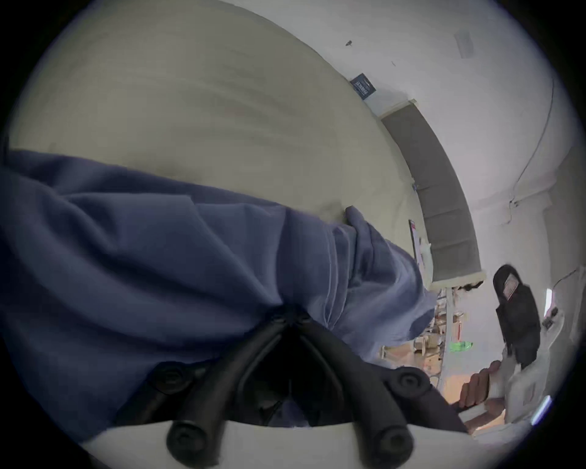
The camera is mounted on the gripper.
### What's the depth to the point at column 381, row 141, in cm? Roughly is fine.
52

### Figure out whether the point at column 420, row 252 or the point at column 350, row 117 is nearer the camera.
point at column 350, row 117

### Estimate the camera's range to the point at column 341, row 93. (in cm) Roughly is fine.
38

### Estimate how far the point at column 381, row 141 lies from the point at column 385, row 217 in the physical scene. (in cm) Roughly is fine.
42

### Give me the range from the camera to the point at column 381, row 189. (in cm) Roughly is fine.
32

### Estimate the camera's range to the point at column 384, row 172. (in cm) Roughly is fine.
39

